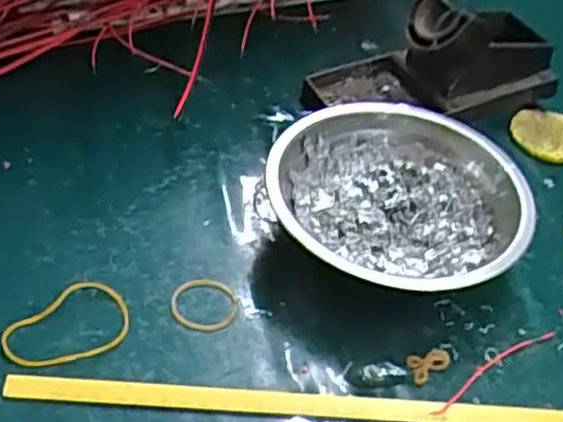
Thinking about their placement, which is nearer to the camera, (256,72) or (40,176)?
(40,176)

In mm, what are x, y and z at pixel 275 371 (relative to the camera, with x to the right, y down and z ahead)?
(-3, 71, 318)

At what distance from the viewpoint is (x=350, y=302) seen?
34.9 cm

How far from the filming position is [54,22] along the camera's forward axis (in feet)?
1.492

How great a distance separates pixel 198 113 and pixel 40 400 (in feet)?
0.669

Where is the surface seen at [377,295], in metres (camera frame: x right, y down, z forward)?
(0.046, 0.041, 0.350)

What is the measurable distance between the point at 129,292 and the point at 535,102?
28.7 centimetres

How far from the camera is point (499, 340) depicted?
1.125 feet

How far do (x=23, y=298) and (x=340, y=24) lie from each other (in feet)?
1.029

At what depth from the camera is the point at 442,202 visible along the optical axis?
0.392 metres

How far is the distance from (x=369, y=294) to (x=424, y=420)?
68 mm

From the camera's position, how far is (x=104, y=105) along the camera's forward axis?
43.7cm

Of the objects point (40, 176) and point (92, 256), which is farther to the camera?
point (40, 176)

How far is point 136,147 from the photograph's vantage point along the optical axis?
415mm

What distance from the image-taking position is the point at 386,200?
1.281 feet

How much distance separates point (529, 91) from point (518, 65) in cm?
2.3

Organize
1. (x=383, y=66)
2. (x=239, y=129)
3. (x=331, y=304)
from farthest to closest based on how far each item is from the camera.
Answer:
(x=383, y=66) > (x=239, y=129) > (x=331, y=304)

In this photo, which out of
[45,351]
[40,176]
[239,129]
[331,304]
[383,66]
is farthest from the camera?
[383,66]

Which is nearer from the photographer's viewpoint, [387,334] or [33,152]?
[387,334]

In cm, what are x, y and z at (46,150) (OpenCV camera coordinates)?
(-13.1, -3.4, 40.0)

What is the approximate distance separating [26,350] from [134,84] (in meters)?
0.204

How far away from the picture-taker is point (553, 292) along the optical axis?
36.9cm

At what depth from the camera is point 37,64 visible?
1.503 ft
